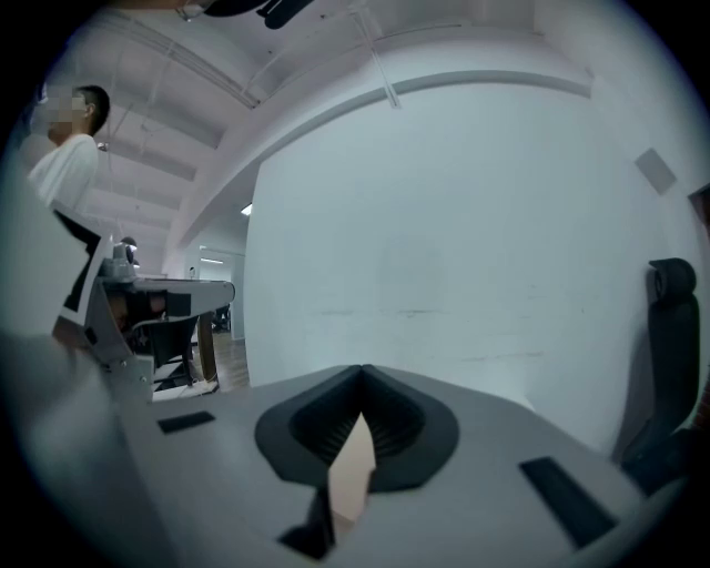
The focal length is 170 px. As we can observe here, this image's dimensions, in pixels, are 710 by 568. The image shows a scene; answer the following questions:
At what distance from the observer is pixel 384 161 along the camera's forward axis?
0.596 m

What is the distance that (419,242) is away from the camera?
0.518 metres

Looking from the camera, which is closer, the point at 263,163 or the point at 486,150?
the point at 486,150

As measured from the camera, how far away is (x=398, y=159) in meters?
0.570

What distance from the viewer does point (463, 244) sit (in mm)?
461

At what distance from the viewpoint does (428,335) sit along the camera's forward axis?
1.587ft

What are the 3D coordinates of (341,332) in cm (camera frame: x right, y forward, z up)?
(-6.7, 61.4, -18.9)

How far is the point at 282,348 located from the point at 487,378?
2.766 ft

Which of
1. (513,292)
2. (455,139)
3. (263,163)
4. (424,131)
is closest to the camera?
(513,292)

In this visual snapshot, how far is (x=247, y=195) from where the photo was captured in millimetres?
1412

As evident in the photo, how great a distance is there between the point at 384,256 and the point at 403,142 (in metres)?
0.503

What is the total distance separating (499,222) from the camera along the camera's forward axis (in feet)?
1.355

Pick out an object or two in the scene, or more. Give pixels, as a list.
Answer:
- person (67, 145)

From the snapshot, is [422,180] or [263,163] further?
[263,163]

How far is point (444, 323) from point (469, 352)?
0.119 metres

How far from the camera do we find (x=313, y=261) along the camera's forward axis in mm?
698

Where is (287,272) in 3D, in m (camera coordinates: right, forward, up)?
(-0.338, 0.762, 0.046)

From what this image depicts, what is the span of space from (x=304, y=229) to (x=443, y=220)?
1.909 feet
